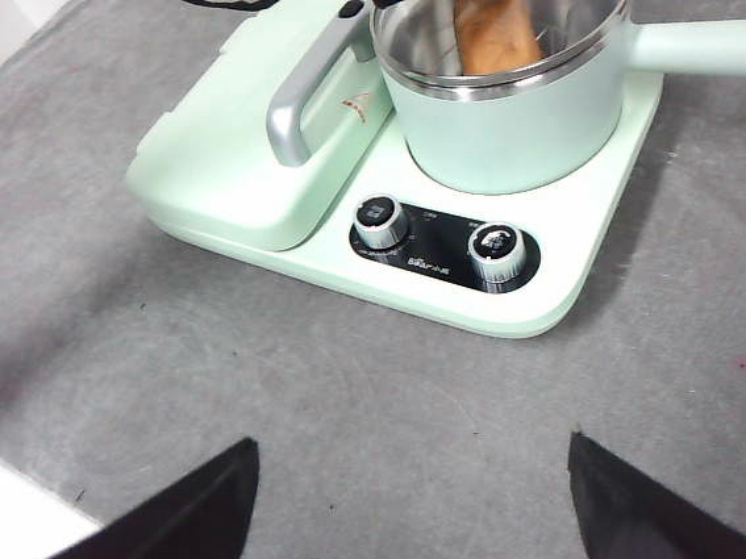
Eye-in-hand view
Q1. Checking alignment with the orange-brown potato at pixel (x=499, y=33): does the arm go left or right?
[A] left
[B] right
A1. B

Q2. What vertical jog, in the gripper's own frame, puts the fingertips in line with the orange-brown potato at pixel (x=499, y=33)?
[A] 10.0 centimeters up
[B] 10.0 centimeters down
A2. A

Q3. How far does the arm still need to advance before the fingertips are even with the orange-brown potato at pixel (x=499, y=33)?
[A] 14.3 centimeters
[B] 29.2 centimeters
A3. B

